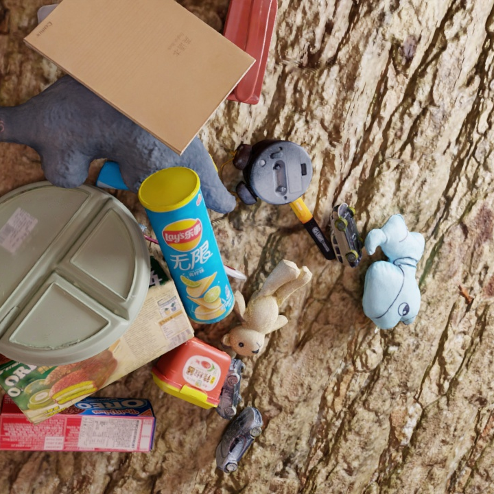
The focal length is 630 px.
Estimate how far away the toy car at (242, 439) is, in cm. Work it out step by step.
Opposite edges: (257, 409), (217, 467)
Actual size: about 10.4 cm
Size in the image = sqrt((257 - 217)^2 + (467 - 409)^2) = 70 px
Distance from the camera = focal length * actual size / size in the image = 630 * 10.4 / 70 = 93.6 cm
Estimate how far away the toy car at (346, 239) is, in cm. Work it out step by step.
Opposite edges: (335, 205), (353, 267)
Actual size: about 8.9 cm
Size in the image = sqrt((353 - 335)^2 + (267 - 205)^2) = 65 px
Distance from the camera = focal length * actual size / size in the image = 630 * 8.9 / 65 = 86.3 cm
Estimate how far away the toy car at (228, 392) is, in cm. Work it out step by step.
Opposite edges: (241, 360), (224, 418)
Actual size: about 8.7 cm
Size in the image = sqrt((241 - 224)^2 + (418 - 360)^2) = 60 px
Distance from the camera = focal length * actual size / size in the image = 630 * 8.7 / 60 = 91.3 cm
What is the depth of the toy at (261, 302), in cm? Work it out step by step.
Opposite edges: (288, 260), (237, 355)
Actual size: about 14.8 cm
Size in the image = sqrt((288 - 237)^2 + (355 - 260)^2) = 108 px
Distance from the camera = focal length * actual size / size in the image = 630 * 14.8 / 108 = 86.3 cm
